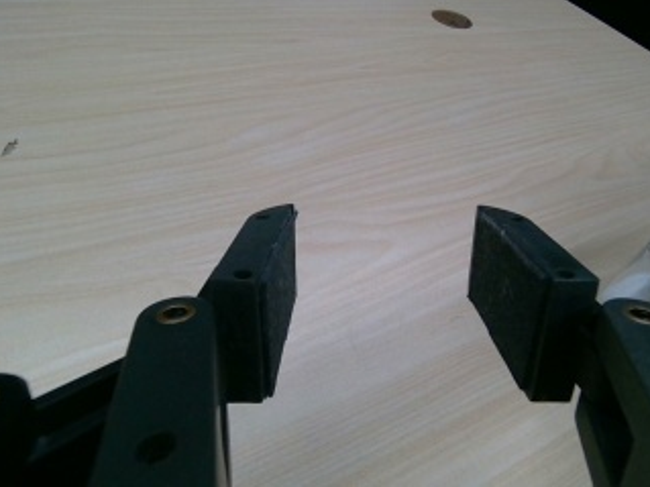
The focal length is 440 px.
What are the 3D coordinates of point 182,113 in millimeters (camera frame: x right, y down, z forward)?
(-101, -93, 322)

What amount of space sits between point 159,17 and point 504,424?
423mm

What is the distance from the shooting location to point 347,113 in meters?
0.349

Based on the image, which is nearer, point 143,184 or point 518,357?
point 518,357

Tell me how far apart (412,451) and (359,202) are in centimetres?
15.2

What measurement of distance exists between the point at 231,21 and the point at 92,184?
0.777 feet

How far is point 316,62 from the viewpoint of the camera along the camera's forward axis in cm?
39.4

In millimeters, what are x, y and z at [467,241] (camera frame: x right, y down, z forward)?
(91, -1, 276)

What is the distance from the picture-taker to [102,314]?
0.705ft

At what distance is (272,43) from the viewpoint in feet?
1.331

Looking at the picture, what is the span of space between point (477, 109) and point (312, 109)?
14.9cm

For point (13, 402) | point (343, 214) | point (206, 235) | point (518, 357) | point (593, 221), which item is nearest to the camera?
point (13, 402)

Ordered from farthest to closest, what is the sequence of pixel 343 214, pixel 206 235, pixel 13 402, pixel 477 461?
pixel 343 214, pixel 206 235, pixel 477 461, pixel 13 402

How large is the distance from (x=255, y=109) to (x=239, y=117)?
16 mm

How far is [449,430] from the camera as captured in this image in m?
0.198

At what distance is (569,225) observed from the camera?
0.299 metres

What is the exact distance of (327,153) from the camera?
0.313 m

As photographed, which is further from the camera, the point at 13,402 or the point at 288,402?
the point at 288,402

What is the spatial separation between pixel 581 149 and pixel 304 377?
12.34 inches

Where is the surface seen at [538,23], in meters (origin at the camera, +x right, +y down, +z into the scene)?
(0.272, -0.280, 0.540)

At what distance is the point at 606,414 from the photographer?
69 mm

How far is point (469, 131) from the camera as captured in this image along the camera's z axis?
0.358m

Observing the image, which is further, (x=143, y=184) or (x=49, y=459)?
(x=143, y=184)
